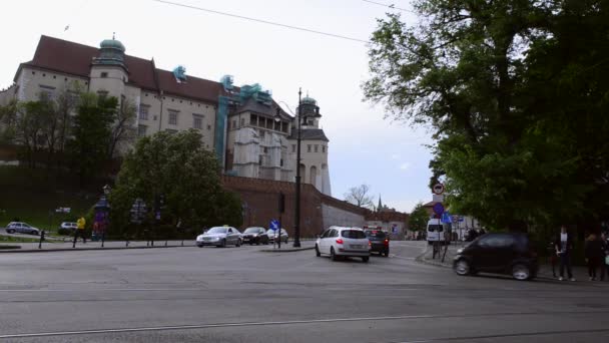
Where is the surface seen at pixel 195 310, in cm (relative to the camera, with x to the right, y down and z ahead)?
(-174, 222, 871)

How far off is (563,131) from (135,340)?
23788 millimetres

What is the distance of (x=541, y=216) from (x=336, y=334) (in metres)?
17.9

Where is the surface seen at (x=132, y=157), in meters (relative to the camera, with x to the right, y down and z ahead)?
(-17.95, -1.41, 56.78)

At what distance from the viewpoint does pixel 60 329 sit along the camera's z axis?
265 inches

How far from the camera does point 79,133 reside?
7606cm

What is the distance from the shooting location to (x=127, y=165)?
5650 centimetres

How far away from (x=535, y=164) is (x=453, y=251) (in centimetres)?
1532

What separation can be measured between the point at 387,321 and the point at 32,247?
24.0 metres

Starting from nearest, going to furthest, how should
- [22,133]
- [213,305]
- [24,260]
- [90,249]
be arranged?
[213,305] → [24,260] → [90,249] → [22,133]

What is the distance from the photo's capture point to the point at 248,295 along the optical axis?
35.8ft

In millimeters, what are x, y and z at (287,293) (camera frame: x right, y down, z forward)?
(-350, 2579, 11516)

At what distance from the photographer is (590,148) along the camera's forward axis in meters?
25.6

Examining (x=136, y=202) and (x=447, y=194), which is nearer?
(x=447, y=194)

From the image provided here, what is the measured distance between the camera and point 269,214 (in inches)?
3004

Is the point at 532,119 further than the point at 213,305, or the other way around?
the point at 532,119

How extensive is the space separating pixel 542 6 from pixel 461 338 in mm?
20322

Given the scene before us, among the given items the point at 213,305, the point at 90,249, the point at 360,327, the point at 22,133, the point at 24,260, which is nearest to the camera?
the point at 360,327

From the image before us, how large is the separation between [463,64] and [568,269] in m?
9.19

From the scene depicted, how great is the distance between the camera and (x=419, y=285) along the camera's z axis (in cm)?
1465

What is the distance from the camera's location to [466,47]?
23.8 metres

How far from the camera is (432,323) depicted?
8.33 meters

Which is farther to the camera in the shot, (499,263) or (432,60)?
(432,60)
